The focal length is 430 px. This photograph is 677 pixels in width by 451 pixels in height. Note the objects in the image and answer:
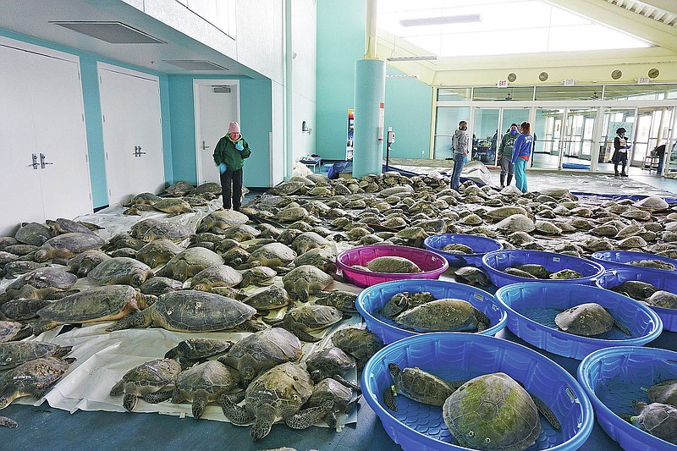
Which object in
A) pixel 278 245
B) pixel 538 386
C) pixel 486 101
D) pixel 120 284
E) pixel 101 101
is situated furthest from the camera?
pixel 486 101

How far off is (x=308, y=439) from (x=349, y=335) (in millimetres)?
825

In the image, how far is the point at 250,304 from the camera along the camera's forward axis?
11.1ft

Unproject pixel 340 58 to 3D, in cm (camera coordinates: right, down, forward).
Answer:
(8, -650, 1695)

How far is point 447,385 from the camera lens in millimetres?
2266

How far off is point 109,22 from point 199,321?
143 inches

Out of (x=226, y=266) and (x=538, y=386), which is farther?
(x=226, y=266)

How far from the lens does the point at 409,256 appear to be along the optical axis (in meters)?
4.57

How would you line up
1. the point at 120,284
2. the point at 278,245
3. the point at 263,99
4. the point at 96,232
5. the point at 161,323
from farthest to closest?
the point at 263,99, the point at 96,232, the point at 278,245, the point at 120,284, the point at 161,323

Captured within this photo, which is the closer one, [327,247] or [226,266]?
[226,266]

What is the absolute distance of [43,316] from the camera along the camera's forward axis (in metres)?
3.07

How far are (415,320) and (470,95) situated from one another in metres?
15.1

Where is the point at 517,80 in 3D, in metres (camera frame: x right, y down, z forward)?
(6.35, -5.13, 15.41)

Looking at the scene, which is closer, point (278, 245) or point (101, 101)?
point (278, 245)

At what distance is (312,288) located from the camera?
12.2 ft

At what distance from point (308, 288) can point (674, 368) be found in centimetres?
250

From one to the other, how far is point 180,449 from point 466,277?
2.95m

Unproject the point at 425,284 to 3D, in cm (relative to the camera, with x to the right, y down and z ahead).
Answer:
(69, 47, 347)

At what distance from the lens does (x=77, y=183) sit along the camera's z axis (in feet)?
21.9

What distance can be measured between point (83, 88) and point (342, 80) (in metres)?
11.6

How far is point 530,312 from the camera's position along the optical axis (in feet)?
11.3

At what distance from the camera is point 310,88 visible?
15883 millimetres

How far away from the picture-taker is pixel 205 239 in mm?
5277
